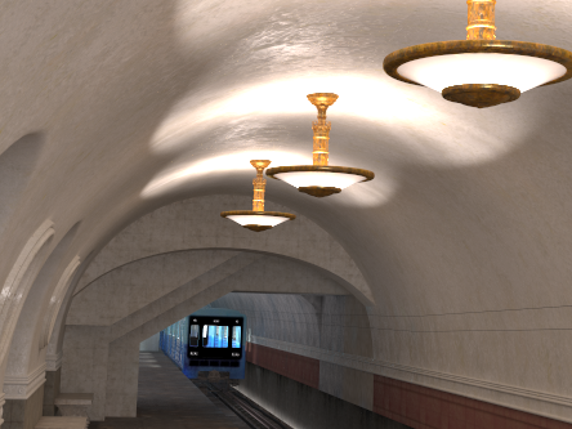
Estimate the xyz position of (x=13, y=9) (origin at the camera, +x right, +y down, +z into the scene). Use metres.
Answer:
(-0.87, -0.65, 3.62)

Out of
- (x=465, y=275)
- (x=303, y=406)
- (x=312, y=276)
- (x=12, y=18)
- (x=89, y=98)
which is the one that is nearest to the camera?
(x=12, y=18)

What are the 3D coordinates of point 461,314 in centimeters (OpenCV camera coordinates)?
(234, 133, 1526)

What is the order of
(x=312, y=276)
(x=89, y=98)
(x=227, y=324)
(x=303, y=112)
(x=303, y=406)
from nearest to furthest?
1. (x=89, y=98)
2. (x=303, y=112)
3. (x=312, y=276)
4. (x=303, y=406)
5. (x=227, y=324)

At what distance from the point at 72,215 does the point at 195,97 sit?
2.04 m

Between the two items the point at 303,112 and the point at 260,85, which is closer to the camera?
the point at 260,85

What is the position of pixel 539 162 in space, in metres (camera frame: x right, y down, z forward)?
(2.25, -0.46, 10.08)

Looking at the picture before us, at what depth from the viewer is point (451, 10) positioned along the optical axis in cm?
746

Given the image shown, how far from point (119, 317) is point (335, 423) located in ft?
21.6

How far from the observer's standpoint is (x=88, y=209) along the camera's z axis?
37.7 ft

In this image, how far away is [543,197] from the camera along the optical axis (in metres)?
10.7

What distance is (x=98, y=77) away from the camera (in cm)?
591

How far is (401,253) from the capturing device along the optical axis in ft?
55.3

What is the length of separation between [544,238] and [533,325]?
1646 millimetres

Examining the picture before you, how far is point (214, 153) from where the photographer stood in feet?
46.1

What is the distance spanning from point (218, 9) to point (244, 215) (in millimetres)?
8728

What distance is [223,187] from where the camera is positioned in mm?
18779

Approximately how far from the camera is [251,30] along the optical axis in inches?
289

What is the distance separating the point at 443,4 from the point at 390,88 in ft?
8.82

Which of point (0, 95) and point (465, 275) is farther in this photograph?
point (465, 275)

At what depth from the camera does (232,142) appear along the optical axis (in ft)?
43.7

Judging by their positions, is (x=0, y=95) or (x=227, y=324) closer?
(x=0, y=95)

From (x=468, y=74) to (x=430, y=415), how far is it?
12.2m
